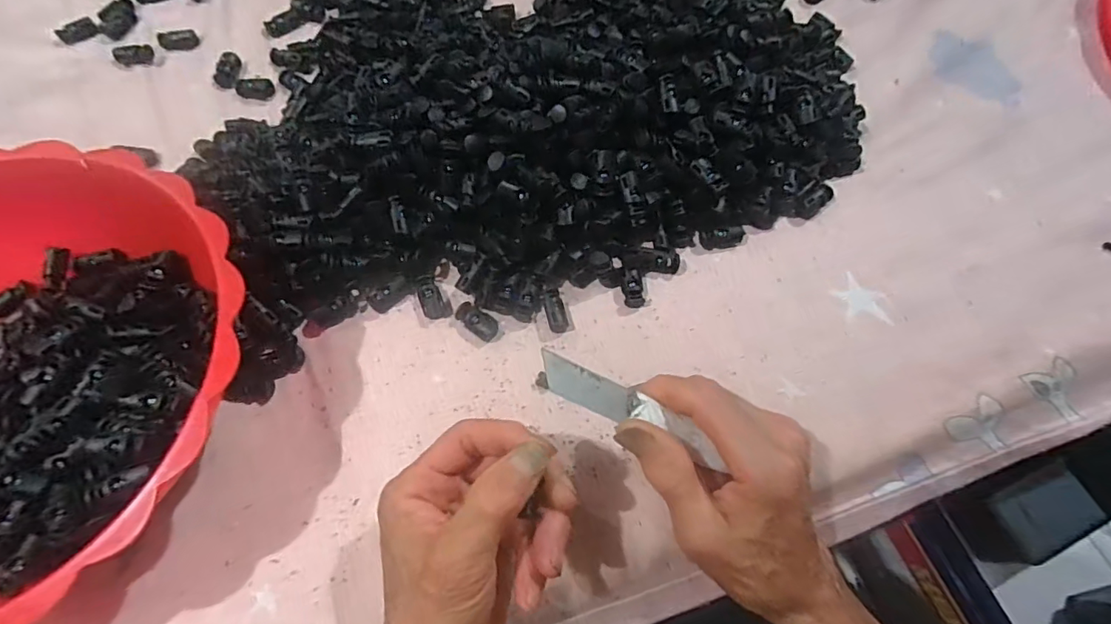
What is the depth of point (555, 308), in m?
0.319
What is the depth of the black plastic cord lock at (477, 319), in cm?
32.3
